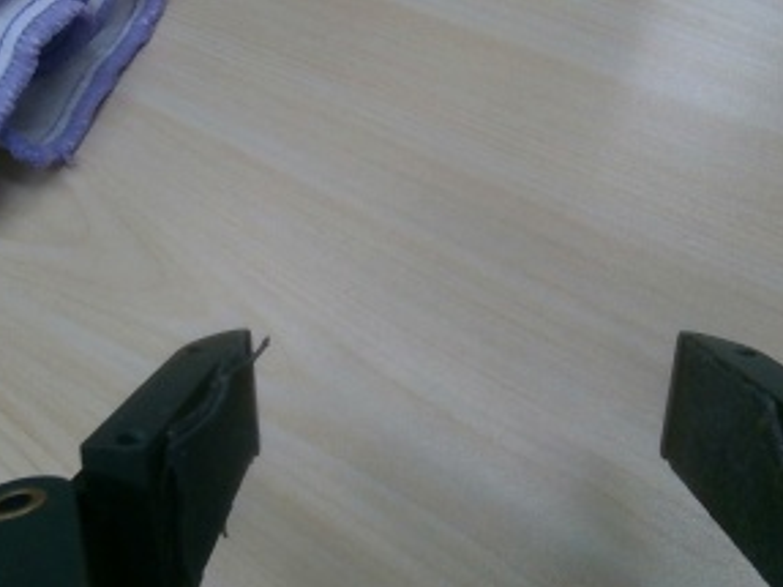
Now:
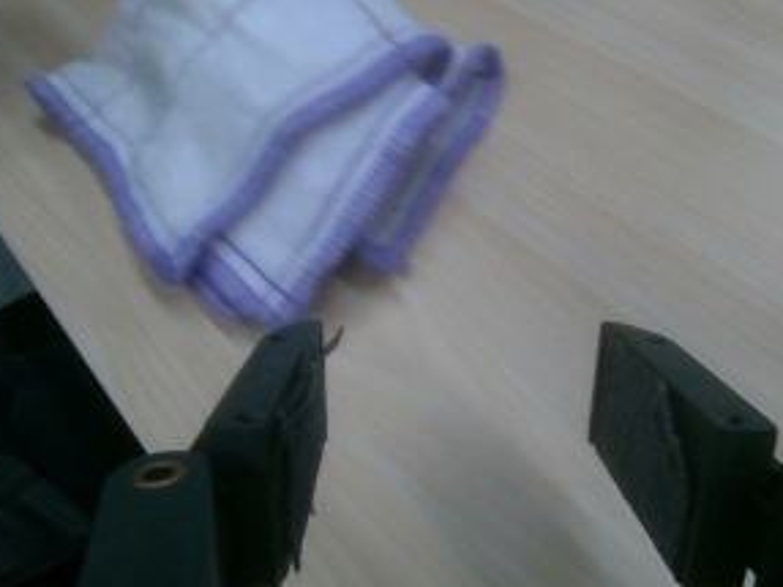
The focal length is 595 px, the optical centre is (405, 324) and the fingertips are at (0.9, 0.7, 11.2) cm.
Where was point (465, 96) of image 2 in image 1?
[117, 7]
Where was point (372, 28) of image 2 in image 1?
out of view
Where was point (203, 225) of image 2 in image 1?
out of view
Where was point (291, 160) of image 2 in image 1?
out of view
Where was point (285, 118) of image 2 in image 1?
out of view
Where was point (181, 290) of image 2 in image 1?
out of view
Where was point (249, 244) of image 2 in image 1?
out of view
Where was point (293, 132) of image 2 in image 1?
out of view
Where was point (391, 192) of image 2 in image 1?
[25, 88]
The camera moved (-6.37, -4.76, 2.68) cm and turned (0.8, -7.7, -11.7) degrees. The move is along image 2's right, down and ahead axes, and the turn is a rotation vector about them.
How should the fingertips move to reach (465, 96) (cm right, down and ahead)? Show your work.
In image 1: (117, 7)
Lens distortion: small
Corrected for the turn = (117, 7) rotated by (-0.8, 7.7, 11.7) degrees = (276, -9)
Parallax in x = 276 - 465 = -189 px
Pixels from centre = 276 - 405 = -129 px
Depth = (focal length * move right - pixels from centre * move ahead) / parallax = (595 * (-6.37) - (-129) * 2.68) / (-189) = (-3790.15 - (-345.72)) / (-189) = -3444.43 / (-189) = 18.2 cm
Right of the camera = (x - centre x) * depth / focal length = (465 - 405) * 18.2 / 595 = 1.8 cm
Down from the camera = (y - centre y) * depth / focal length = (96 - 324) * 18.2 / 595 = -7.0 cm
Offset = (right, down, depth) - fingertips = (1.8, -7.0, 18.2) - (0.9, 0.7, 11.2) = (0.9, -7.7, 7.0) cm
Would the fingertips close on that exact spot? no
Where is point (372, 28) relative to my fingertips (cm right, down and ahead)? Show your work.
In image 1: out of view, so can't triangulate
Estimated depth: about 16.0 cm
Right of the camera = (x - centre x) * depth / focal length = (372 - 405) * 16.0 / 595 = -0.9 cm
Down from the camera = (y - centre y) * depth / focal length = (28 - 324) * 16.0 / 595 = -8.0 cm
Offset = (right, down, depth) - fingertips = (-0.9, -8.0, 16.0) - (0.9, 0.7, 11.2) = (-1.8, -8.7, 4.8) cm
Would the fingertips close on that exact spot? no
